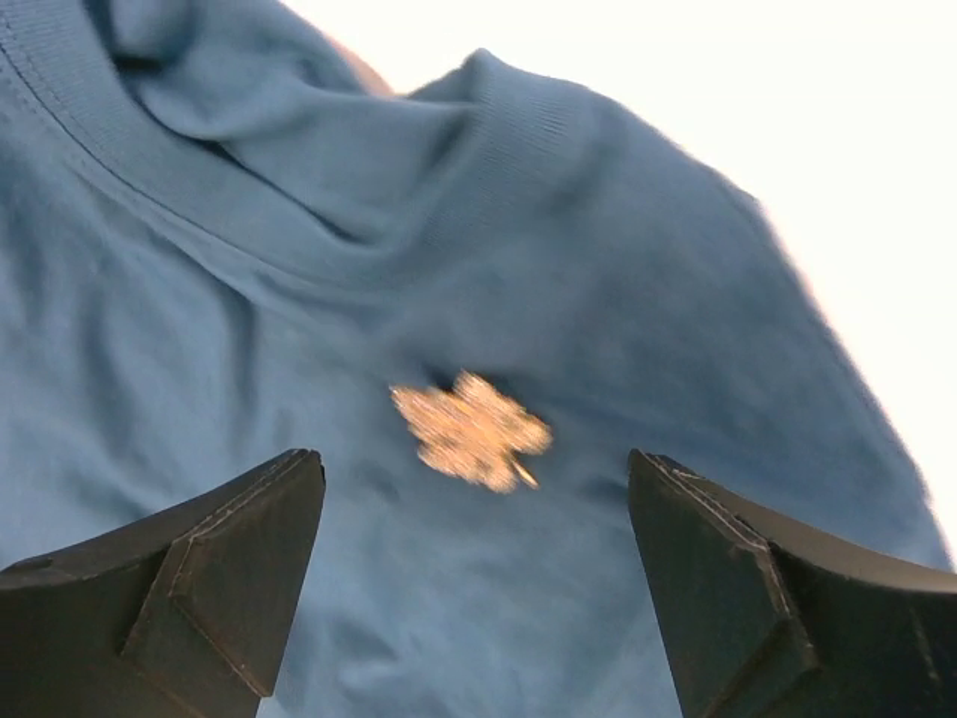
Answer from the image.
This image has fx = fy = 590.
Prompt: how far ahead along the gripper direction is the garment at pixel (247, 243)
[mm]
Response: around 35 millimetres

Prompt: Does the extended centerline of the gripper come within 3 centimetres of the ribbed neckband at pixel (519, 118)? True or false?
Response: false

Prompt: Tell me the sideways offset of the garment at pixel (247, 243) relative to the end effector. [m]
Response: 0.054 metres to the left

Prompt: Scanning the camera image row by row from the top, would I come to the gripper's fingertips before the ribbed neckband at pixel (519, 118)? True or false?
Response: false

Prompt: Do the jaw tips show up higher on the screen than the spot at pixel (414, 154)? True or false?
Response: false

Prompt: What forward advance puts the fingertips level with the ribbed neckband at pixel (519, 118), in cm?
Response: around 4.2 centimetres

